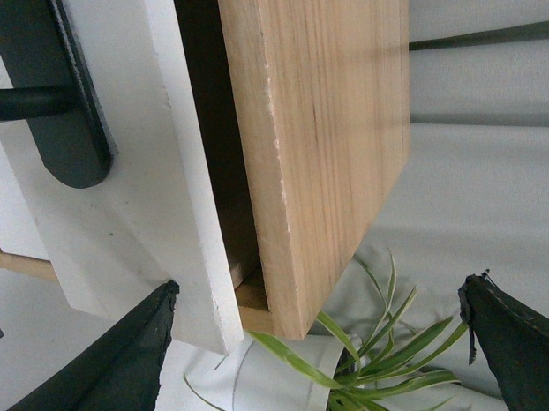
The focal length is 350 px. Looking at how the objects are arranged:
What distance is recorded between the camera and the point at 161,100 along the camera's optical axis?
0.08m

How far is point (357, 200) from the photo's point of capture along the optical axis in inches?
6.66

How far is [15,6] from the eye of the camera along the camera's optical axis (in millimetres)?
81

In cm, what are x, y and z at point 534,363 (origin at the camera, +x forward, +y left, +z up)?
(7.5, -5.6, -3.4)

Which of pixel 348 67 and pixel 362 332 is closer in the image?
pixel 348 67

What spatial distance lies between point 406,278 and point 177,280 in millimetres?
383

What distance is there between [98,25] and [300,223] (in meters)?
0.07

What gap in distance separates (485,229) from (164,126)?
38.1cm

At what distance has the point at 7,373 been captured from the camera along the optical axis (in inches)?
8.71

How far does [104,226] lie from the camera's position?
4.29 inches

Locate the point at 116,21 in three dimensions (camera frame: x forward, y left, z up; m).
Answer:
(0.079, 0.036, 0.041)

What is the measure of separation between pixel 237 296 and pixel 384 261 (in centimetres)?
34.6

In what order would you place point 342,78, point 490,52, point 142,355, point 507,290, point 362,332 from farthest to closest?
point 362,332 > point 507,290 > point 490,52 > point 342,78 > point 142,355

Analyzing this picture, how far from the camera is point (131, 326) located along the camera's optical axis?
0.08 meters

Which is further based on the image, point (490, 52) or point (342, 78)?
point (490, 52)

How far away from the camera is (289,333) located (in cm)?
11.7

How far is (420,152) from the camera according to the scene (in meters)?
0.37

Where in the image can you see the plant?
(372,373)
